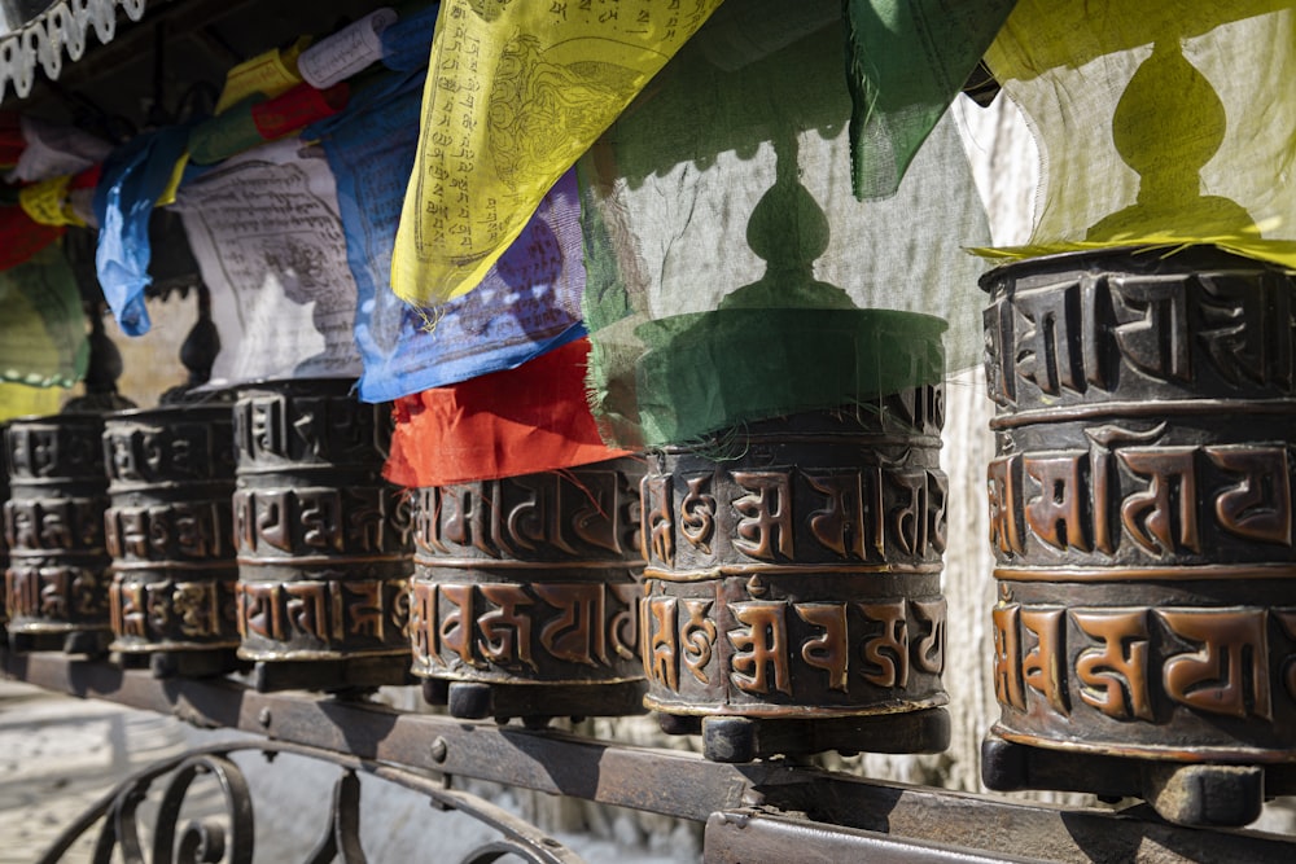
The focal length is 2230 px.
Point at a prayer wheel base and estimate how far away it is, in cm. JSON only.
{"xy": [1139, 781], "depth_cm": 122.9}
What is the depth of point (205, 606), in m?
2.006
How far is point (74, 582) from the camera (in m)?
2.221
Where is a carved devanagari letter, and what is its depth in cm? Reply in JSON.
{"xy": [1115, 663], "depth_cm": 119.9}
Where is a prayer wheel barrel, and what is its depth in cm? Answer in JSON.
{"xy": [801, 582], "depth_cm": 138.4}
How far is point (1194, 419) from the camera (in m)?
1.201
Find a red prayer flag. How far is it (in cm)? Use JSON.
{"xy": [498, 424], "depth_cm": 159.7}
